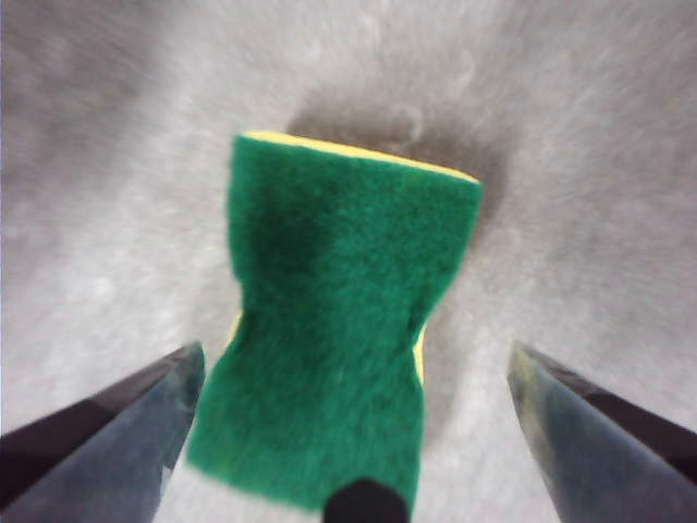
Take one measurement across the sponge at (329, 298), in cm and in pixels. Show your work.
True span ≈ 9.9 cm
Opposite edges: (284, 503), (362, 149)
Apparent span = √((362 - 284)² + (503 - 149)²) = 362 px
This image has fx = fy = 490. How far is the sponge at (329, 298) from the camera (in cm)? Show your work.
Distance from the camera = focal length × true span / apparent span = 490 × 9.9 / 362 = 13.4 cm
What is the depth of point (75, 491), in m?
0.079
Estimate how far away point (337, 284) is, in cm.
12.9
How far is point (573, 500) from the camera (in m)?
0.102
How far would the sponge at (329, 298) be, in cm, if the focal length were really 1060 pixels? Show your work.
Distance from the camera = focal length × true span / apparent span = 1060 × 9.9 / 362 = 29.0 cm
